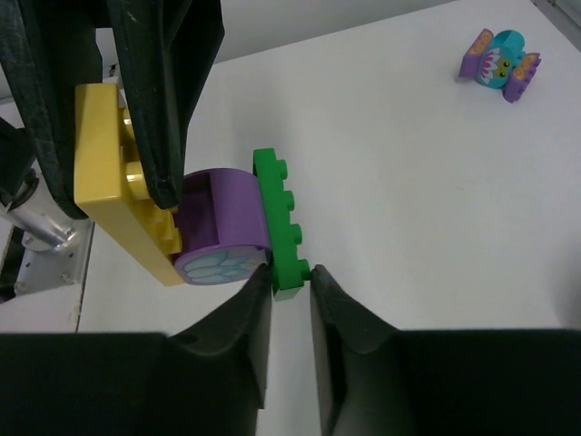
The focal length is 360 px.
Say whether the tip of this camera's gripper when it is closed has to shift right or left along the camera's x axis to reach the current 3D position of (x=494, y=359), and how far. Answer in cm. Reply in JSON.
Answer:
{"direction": "right", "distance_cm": 2.1}

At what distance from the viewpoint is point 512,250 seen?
0.36 meters

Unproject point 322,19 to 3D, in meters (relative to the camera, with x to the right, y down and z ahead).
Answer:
(0.051, -0.371, 0.653)

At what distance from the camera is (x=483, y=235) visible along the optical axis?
375 mm

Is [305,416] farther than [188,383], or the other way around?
[305,416]

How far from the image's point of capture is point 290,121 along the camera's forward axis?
51.2cm

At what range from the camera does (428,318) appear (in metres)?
0.34

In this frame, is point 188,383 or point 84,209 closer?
point 188,383

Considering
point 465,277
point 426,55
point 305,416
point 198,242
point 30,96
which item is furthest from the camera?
point 426,55

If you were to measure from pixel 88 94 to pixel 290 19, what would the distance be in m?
0.66

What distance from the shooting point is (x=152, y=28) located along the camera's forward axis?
7.6 centimetres

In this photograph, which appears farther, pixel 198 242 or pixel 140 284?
pixel 140 284

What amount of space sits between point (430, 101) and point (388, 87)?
2.51 inches

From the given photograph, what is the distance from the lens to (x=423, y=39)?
55.2 cm

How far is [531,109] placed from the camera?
0.45 metres

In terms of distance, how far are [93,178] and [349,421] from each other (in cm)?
7.3

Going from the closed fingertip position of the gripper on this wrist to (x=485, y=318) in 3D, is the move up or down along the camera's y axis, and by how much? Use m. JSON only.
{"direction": "down", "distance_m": 0.069}

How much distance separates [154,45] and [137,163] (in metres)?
0.03

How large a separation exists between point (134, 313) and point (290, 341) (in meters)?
0.18

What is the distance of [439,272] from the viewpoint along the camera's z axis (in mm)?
363

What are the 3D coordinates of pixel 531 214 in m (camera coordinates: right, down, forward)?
(0.253, -0.006, 0.378)

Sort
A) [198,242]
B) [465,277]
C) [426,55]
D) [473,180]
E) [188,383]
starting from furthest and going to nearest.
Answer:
[426,55] → [473,180] → [465,277] → [198,242] → [188,383]

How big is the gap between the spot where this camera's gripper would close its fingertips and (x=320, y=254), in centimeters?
25.0

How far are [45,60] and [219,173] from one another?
6.7cm

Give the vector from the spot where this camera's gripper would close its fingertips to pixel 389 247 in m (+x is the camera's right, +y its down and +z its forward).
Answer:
(0.105, 0.006, 0.238)

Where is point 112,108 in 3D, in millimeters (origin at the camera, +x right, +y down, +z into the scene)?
(-43, -26, 84)

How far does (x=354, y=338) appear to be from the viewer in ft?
0.25
